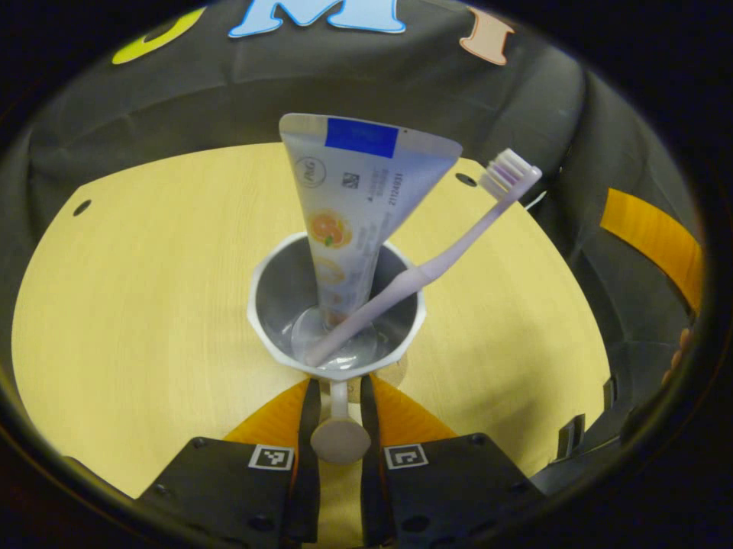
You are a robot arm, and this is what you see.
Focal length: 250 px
[INFO] more distant of pixel [188, 261] / pixel [287, 264]: pixel [188, 261]
[INFO] pixel [305, 399] z-depth (cm): 11.1
[INFO] lens-to-pixel [360, 289] distance (cm): 11.1
